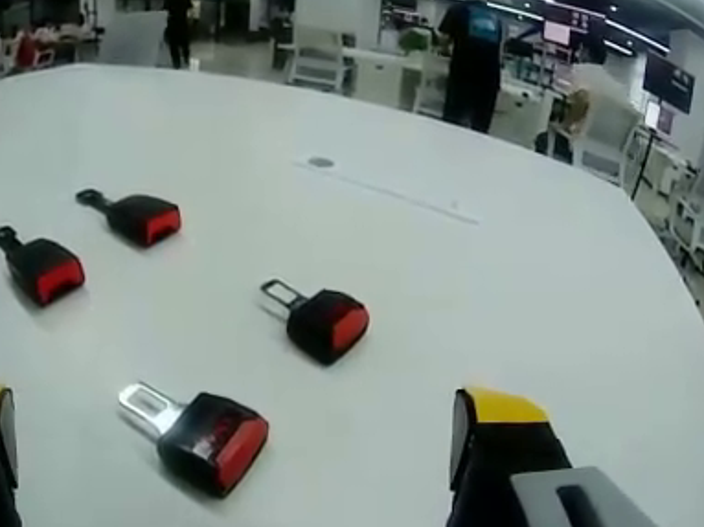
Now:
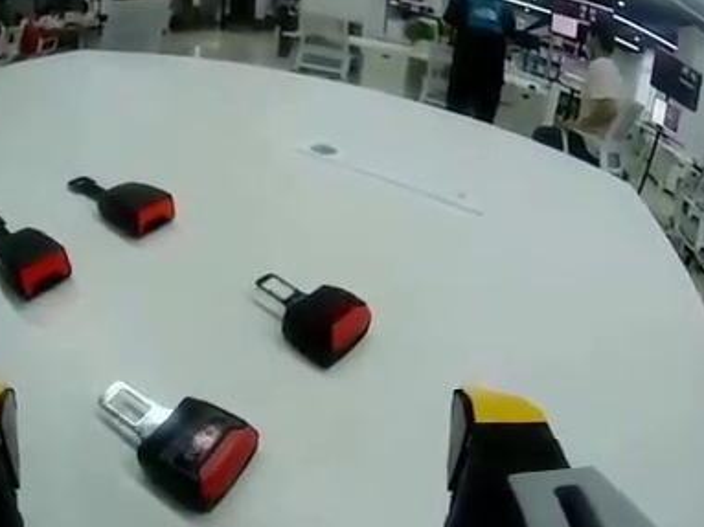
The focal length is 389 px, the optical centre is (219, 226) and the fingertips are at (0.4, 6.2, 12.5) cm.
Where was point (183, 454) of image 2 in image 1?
[200, 443]
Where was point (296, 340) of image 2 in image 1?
[300, 341]
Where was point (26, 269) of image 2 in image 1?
[42, 277]
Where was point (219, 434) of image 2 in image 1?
[234, 425]
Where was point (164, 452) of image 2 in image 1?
[183, 443]
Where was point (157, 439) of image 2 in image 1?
[175, 432]
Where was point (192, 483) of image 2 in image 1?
[209, 470]
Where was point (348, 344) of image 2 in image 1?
[348, 343]
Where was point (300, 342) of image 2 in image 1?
[304, 342]
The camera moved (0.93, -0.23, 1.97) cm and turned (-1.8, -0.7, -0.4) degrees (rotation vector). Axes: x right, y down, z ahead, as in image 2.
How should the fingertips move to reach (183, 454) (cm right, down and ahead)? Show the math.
Match in image 1: (200, 443)
Lens distortion: too large to triangulate
Depth by eye: about 16.6 cm
Right of the camera: about -1.8 cm
Down from the camera: about 11.1 cm
Offset = (right, down, depth) - fingertips = (-1.8, 11.1, 16.6) - (0.4, 6.2, 12.5) = (-2.2, 4.9, 4.1) cm
Would the fingertips close on that exact spot? no
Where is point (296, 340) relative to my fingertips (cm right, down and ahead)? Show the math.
Match in image 1: (300, 341)
Lens distortion: small
With the camera's turn undone = (300, 341) rotated by (1.8, 0.7, 0.4) degrees = (303, 329)
Parallax in y = 329 - 340 = -11 px
Pixels from centre = 329 - 226 = 103 px
Depth = (focal length * move down - pixels from centre * move ahead) / parallax = (389 * (-0.23) - 103 * 1.97) / (-11) = (-89.47 - 202.91) / (-11) = -292.38 / (-11) = 26.6 cm
Right of the camera: about 5.5 cm
Down from the camera: about 8.1 cm
Offset = (right, down, depth) - fingertips = (5.5, 8.1, 26.6) - (0.4, 6.2, 12.5) = (5.1, 1.9, 14.1) cm
Would the fingertips close on that exact spot? no
